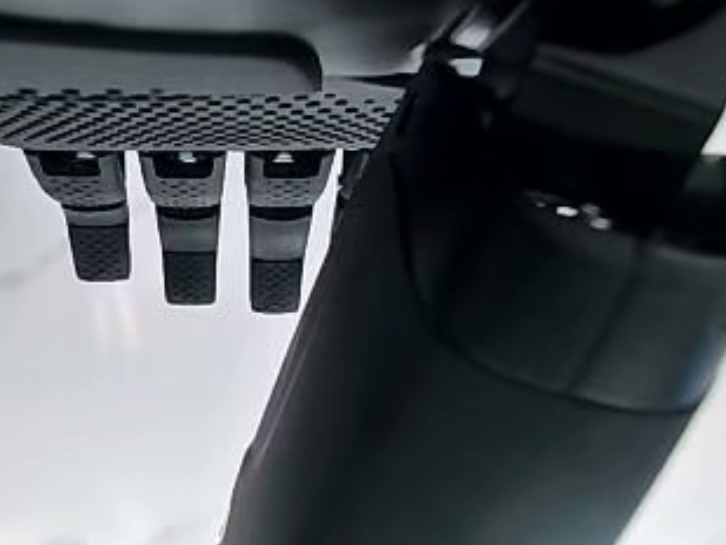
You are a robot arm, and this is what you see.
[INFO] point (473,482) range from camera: 6.5cm
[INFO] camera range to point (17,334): 76.0cm
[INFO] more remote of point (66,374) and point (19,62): Point (66,374)
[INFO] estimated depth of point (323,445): 6.8cm
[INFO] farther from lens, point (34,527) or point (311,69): Point (34,527)
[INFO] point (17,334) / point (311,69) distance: 79.8cm
